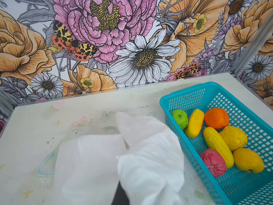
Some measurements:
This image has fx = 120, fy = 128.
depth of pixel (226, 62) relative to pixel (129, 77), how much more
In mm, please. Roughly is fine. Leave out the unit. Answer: 95
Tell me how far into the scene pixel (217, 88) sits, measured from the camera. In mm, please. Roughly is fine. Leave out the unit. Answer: 488
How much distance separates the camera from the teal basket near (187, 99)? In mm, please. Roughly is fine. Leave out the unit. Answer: 493
